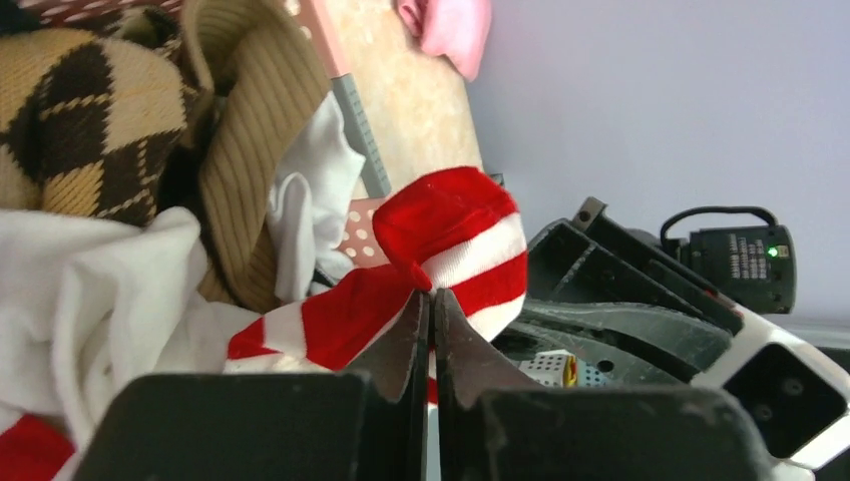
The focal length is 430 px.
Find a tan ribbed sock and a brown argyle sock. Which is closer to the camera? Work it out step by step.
Tan ribbed sock: pixel (241, 150), depth ≈ 20.0 cm
Brown argyle sock: pixel (91, 120), depth ≈ 12.6 cm
Depths: 12.6 < 20.0
Answer: brown argyle sock
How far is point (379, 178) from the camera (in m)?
0.28
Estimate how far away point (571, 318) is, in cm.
18.8
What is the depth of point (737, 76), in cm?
54.8
